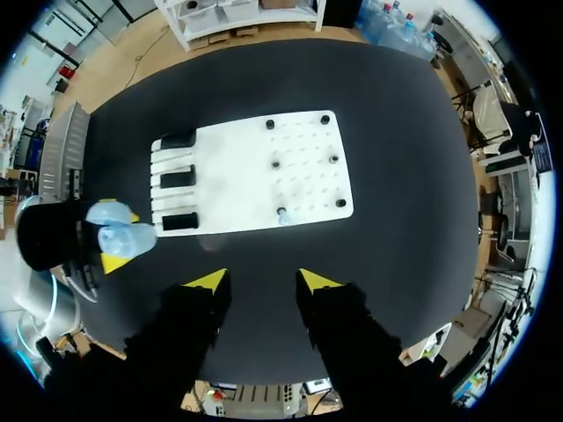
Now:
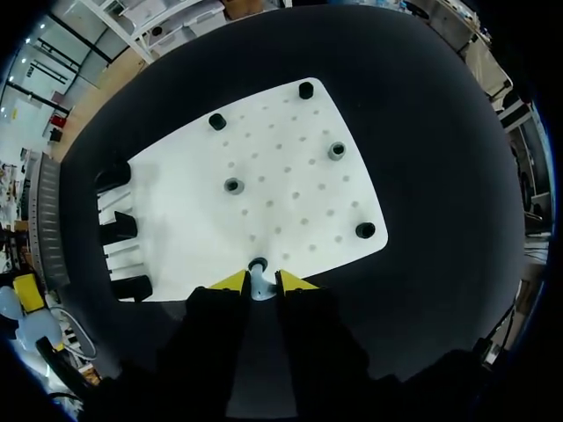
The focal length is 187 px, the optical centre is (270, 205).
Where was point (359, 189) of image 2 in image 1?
[341, 181]
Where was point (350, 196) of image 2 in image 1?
[336, 184]
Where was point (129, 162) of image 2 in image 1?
[193, 131]
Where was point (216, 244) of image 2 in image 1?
[257, 196]
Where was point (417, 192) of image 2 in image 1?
[376, 191]
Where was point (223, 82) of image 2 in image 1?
[273, 95]
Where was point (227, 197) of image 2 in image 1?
[268, 171]
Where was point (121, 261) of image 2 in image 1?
[171, 203]
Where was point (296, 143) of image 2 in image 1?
[313, 149]
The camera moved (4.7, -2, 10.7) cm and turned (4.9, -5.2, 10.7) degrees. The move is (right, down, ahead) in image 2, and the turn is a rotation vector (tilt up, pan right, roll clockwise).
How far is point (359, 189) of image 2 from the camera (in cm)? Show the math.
Same point in image 1: (341, 181)
Lens distortion: too large to triangulate
Depth by eye: about 12.6 cm
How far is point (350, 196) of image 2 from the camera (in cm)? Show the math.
Same point in image 1: (336, 184)
Lens distortion: too large to triangulate
Depth by eye: about 12.7 cm
